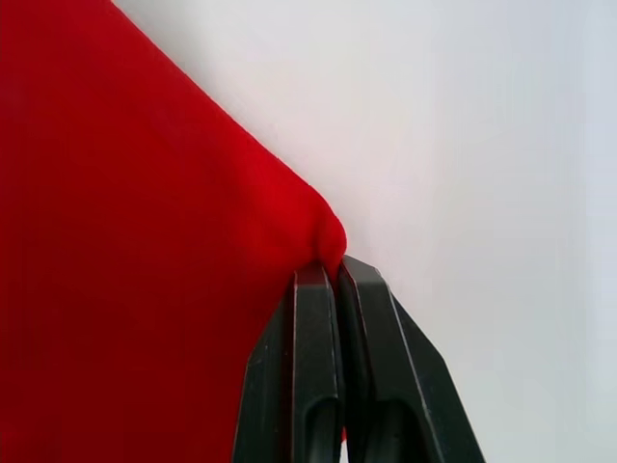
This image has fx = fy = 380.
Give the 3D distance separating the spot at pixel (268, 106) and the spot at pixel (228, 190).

0.030 m

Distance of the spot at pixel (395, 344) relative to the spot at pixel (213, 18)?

0.101 m

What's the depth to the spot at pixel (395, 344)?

0.063 m

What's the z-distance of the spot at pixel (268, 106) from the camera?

0.107 m

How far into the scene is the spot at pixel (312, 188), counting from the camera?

0.099 m

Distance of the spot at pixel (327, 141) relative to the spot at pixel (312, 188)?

0.020 m

